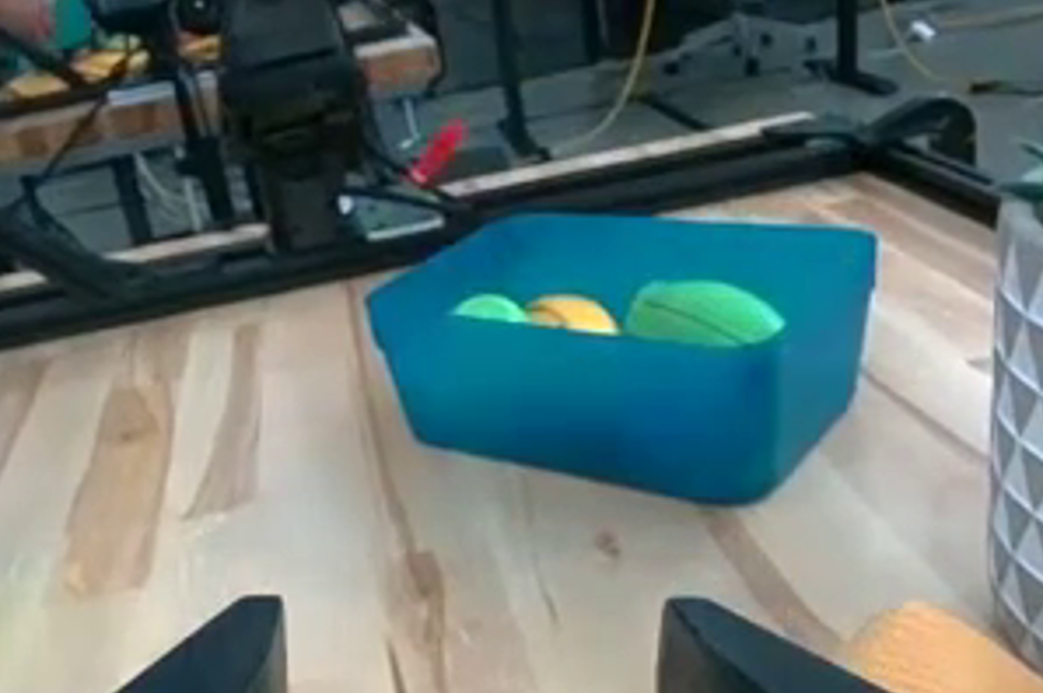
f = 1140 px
Is the width of the blue tupperware under 300 mm? (yes/no) Answer: Yes.
camera fixed. does the blue tupperware move left or right to get centred horizontally? Answer: Left.
